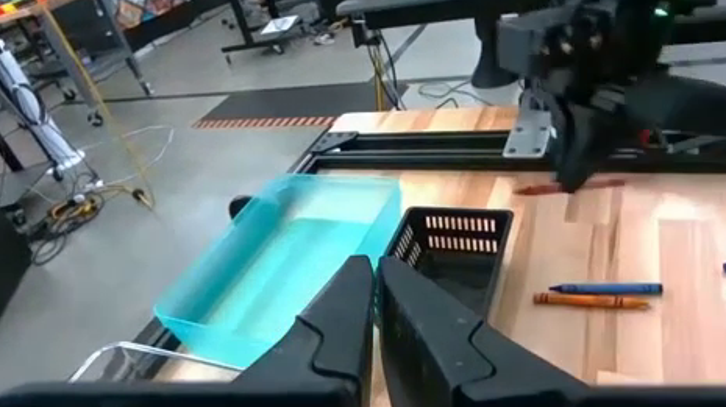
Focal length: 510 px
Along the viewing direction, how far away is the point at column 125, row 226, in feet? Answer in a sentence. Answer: Seen from the camera, the point at column 125, row 226 lies at a depth of 8.5 feet.
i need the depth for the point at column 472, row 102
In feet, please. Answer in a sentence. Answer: The point at column 472, row 102 sits 9.1 feet from the camera.
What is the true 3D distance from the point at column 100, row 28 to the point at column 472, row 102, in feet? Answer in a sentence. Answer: Measured point to point, the point at column 100, row 28 and the point at column 472, row 102 are 11.6 feet apart.
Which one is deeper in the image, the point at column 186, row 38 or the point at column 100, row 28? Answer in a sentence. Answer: Between the point at column 186, row 38 and the point at column 100, row 28, the one that lies farther from the camera is the point at column 186, row 38.
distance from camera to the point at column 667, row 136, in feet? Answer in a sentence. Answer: The range from the camera to the point at column 667, row 136 is 2.0 feet.
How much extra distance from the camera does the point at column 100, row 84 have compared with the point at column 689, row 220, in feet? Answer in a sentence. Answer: The depth gap between the point at column 689, row 220 and the farther point at column 100, row 84 is 14.3 feet.
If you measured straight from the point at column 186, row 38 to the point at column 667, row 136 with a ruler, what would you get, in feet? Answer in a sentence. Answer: The point at column 186, row 38 and the point at column 667, row 136 sit about 19.5 feet from each other.
